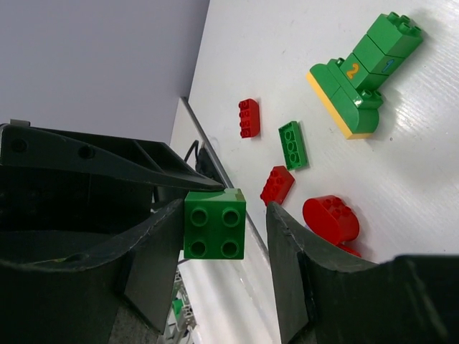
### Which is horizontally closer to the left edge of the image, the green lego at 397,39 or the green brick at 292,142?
the green brick

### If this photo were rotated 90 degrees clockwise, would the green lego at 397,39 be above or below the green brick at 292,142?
below

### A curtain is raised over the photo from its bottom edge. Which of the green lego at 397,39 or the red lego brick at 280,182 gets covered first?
the red lego brick

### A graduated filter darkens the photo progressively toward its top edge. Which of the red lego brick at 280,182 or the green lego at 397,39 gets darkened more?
the green lego

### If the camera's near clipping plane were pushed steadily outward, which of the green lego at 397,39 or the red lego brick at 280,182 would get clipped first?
the green lego

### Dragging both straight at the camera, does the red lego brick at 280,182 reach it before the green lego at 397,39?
no

